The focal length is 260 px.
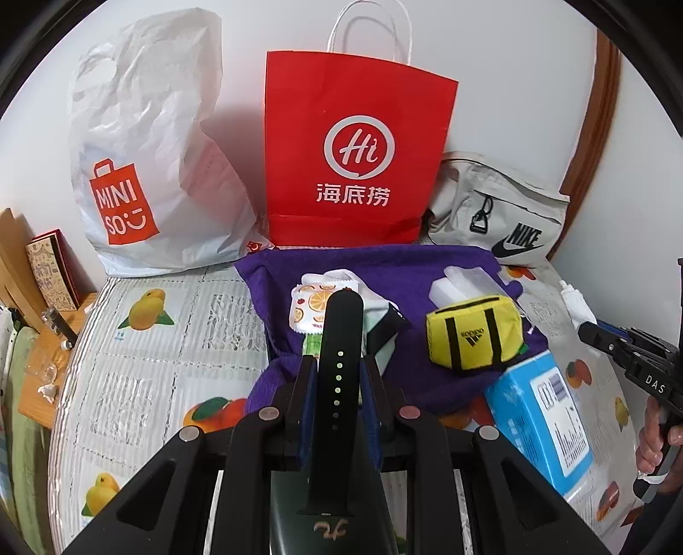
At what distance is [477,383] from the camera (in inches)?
8.65

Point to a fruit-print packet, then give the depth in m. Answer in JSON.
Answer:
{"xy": [310, 310], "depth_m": 0.243}

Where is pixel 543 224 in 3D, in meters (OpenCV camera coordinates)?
(0.388, -0.135, 0.368)

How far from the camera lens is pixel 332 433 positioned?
0.108 m

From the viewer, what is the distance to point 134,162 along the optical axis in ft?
0.548

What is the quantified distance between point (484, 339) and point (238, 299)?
285 millimetres

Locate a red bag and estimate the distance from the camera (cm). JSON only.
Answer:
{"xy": [354, 154], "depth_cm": 28.1}

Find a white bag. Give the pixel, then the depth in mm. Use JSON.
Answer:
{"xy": [141, 171], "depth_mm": 176}

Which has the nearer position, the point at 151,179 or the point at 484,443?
the point at 484,443

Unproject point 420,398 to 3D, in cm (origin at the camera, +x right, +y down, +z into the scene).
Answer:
(7.2, 8.8, 20.7)

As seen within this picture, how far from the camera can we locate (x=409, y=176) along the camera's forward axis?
0.308 m

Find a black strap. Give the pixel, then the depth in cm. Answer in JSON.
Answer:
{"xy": [337, 367], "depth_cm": 12.1}

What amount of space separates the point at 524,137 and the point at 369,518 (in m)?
0.659

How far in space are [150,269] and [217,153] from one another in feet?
0.566

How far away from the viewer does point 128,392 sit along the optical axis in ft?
0.641

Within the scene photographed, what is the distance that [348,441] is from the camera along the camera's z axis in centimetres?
10.7

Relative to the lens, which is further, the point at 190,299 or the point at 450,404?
the point at 190,299

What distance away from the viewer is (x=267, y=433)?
0.072 metres

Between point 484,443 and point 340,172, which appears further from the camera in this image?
point 340,172

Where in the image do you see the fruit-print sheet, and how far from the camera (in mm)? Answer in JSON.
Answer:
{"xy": [141, 363], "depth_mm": 221}

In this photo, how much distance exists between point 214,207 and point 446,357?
0.999 feet

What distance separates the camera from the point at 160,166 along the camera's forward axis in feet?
0.596

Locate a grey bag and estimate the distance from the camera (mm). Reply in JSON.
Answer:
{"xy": [495, 209], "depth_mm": 348}
